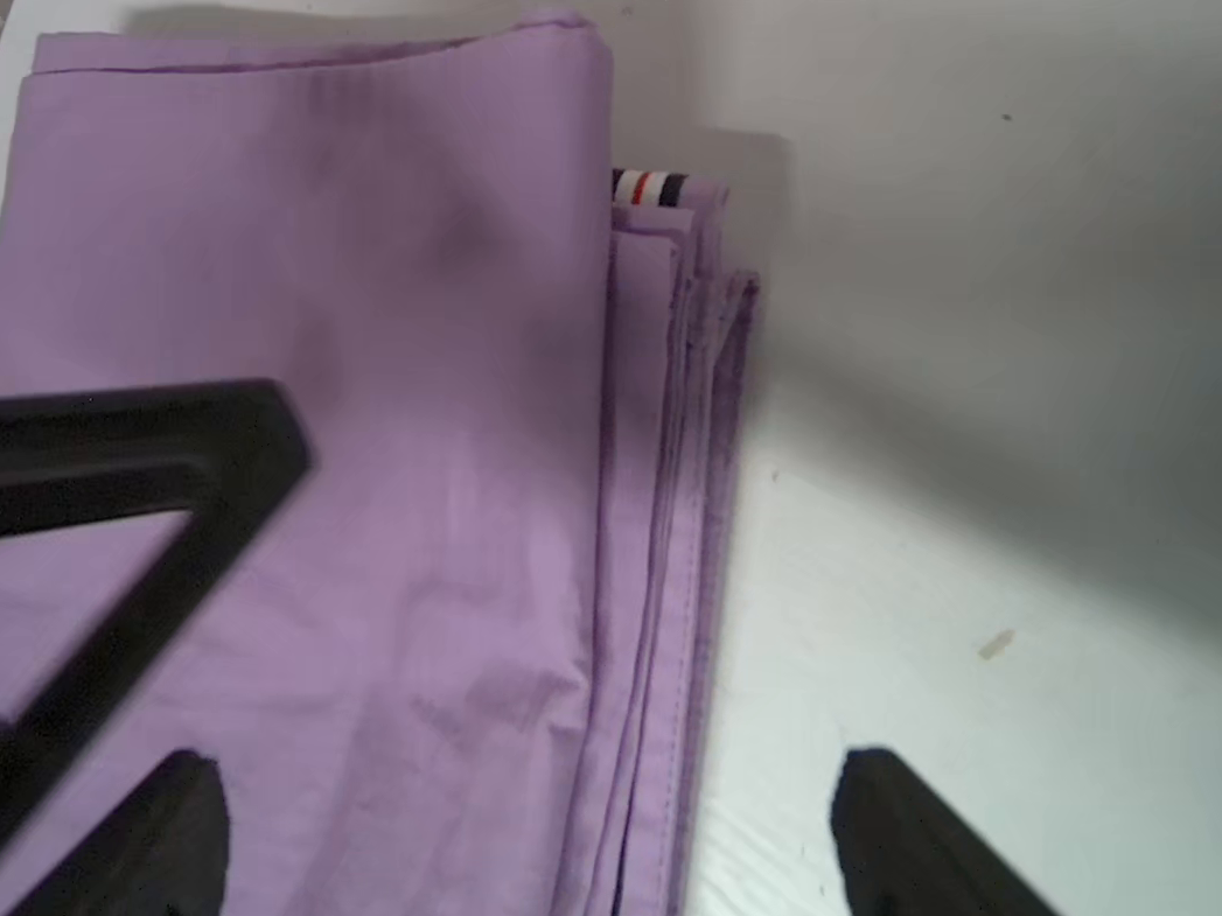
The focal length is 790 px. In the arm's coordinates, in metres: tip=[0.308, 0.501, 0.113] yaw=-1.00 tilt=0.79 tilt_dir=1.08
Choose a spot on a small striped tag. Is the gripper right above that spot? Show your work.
Small striped tag: at (647, 187)
Going straight down, the gripper lands at: (696, 673)
Error right in the image ~ -0.005 m
Error up in the image ~ 0.102 m
Image right, in the arm's axes = (cos(yaw), sin(yaw)) = (cos(-1.00), sin(-1.00)) = (0.540, -0.841)
Image up, in the arm's axes = (-sin(yaw), cos(yaw)) = (0.841, 0.540)
Move = error right * image right + error up * image up = -0.005 * (0.540, -0.841) + 0.102 * (0.841, 0.540) = (0.083, 0.059) m
Target = tip + move = (0.308, 0.501) + (0.083, 0.059) = (0.391, 0.560) m
Length of the move = sqrt(0.083**2 + 0.059**2) = 0.102 m
Lined up (within 0.02 m)? 0.102 >= 0.02, so no
